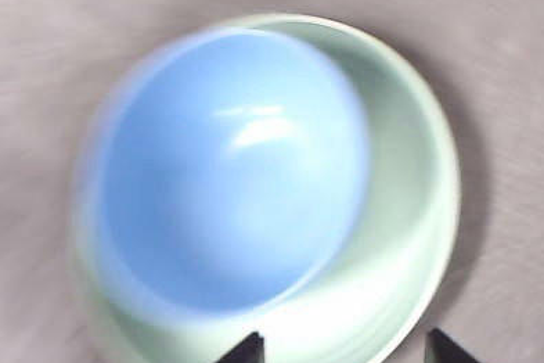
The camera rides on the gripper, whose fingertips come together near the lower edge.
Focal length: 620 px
How far is the green plate at (413, 183) from the end of the gripper fingers?
A: 94 millimeters
B: 176 millimeters
C: 332 millimeters
D: 50 millimeters

B

Please report the distance between the lens and the blue bowl at (227, 168).
A: 158 millimeters
B: 323 millimeters

B

What side-to-side motion aligns the claw with the blue bowl at (227, 168)?
A: 60 millimeters left
B: 60 millimeters right

A

